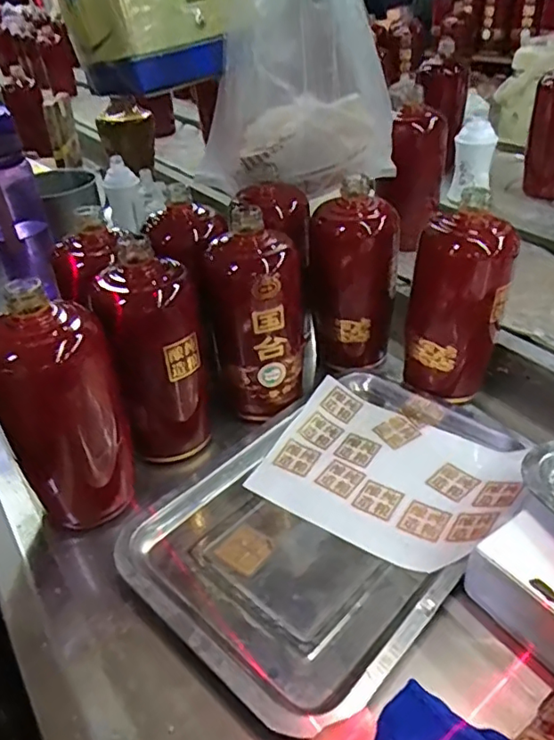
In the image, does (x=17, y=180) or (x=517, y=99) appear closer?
(x=17, y=180)

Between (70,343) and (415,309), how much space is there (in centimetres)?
30.9

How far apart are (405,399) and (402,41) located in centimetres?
117.5

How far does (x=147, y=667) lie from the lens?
35.0 centimetres

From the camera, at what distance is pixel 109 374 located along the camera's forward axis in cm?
42.1

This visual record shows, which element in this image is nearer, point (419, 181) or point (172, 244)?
point (172, 244)

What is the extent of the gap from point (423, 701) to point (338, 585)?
3.44 inches

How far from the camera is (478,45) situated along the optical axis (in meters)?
1.613

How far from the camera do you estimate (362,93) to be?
0.522 m

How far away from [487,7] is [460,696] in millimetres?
1757

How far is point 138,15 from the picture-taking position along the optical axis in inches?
18.52

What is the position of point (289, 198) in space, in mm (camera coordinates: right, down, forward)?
(13, -169, 556)

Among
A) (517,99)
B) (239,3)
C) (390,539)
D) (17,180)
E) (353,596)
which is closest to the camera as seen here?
(353,596)

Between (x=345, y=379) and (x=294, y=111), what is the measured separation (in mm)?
254

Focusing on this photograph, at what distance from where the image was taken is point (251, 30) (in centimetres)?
49.0

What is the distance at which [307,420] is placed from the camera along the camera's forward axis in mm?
516

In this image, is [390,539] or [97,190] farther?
[97,190]

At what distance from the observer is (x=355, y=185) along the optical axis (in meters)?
0.505

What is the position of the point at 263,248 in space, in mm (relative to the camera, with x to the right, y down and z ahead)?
(-11, -98, 456)

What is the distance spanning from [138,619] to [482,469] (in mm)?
289

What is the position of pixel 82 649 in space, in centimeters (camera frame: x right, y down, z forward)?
(-12.3, 17.7, 35.7)

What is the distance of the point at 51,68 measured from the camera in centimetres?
152.0

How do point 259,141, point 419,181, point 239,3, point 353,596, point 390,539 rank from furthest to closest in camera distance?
point 419,181, point 259,141, point 239,3, point 390,539, point 353,596
